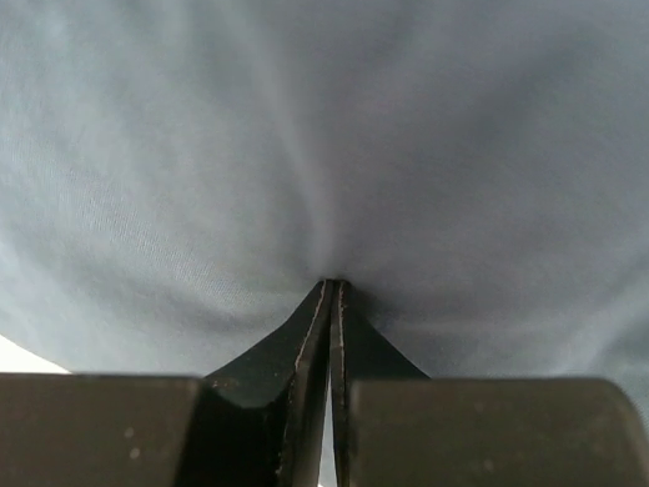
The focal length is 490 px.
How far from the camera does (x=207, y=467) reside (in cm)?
3.6

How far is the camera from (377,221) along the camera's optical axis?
0.420 ft

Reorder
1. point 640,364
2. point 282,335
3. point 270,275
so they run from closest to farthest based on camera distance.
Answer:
point 282,335, point 640,364, point 270,275

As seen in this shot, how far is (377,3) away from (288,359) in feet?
0.23

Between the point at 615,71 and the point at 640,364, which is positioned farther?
the point at 640,364

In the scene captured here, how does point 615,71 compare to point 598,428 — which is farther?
point 615,71

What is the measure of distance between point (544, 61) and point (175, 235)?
12.0cm

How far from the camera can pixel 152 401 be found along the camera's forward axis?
3.3 centimetres

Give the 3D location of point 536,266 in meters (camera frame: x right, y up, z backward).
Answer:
(0.053, -0.006, -0.119)

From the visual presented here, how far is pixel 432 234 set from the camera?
124mm

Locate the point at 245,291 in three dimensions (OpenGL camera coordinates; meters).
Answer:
(-0.026, -0.016, -0.164)

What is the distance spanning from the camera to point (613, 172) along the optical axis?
0.322 ft

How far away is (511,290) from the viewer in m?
0.12

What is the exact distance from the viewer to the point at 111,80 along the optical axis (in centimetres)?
13.4

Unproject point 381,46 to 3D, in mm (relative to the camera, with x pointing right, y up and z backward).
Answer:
(12, 41, -101)

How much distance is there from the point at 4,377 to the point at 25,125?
0.491 feet

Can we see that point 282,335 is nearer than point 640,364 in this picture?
Yes

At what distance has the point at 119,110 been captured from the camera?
0.457 ft

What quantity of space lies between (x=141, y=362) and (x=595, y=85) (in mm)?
204

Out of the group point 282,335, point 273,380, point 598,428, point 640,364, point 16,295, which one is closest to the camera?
point 598,428

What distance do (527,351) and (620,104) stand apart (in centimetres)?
7.2

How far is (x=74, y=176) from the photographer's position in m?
0.16
